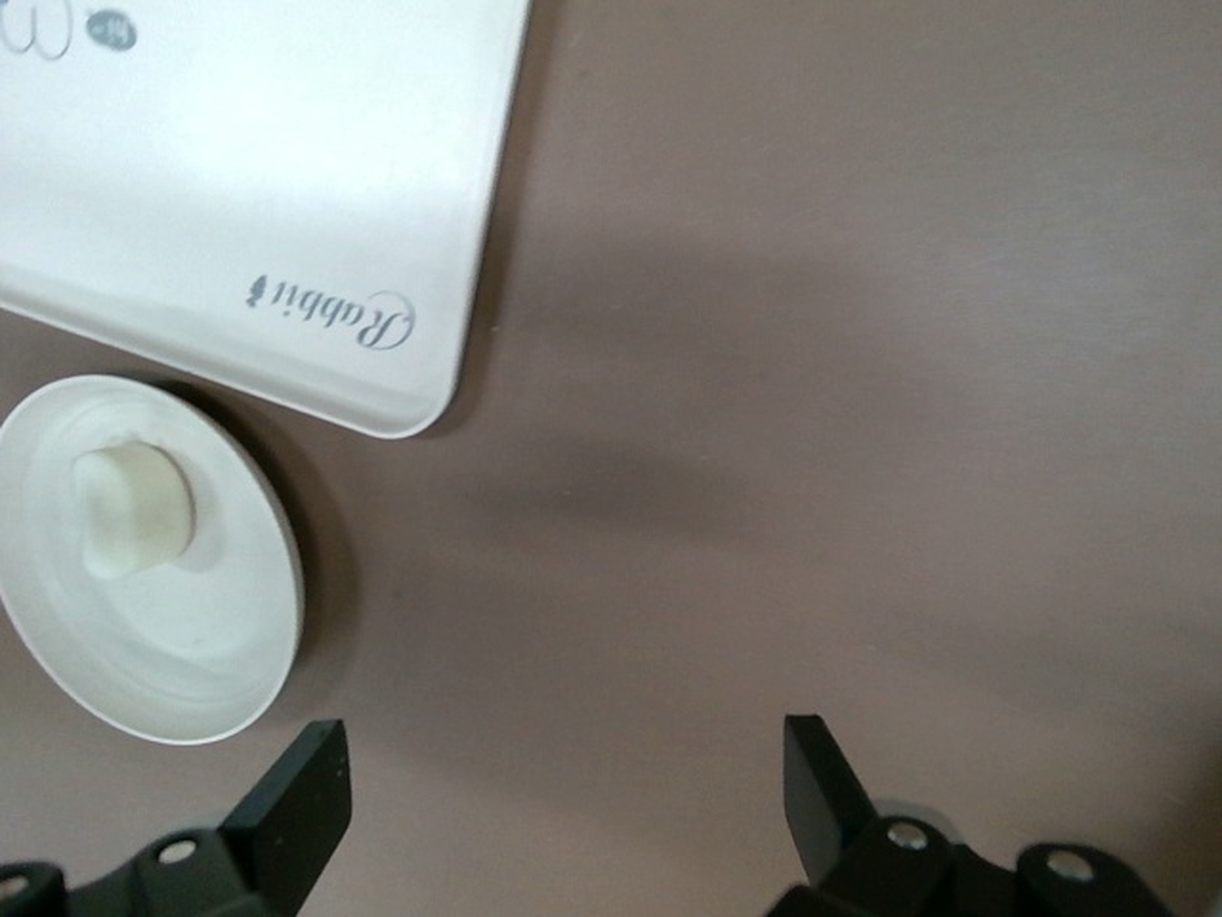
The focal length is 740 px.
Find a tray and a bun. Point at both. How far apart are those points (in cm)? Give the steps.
Tray: at (247, 170), depth: about 32.9 cm
Bun: at (134, 507), depth: about 35.2 cm
Offset in the image plane: about 16.6 cm
Depth offset = 35.2 - 32.9 = 2.3 cm
Distance = sqrt(offset in the image plane^2 + depth offset^2) = sqrt(16.6^2 + 2.3^2) = 16.8 cm
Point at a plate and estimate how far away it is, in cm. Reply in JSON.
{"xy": [210, 667], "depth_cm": 40.3}
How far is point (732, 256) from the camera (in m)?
0.283
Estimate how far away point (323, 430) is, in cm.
35.4
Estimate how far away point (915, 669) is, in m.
0.300
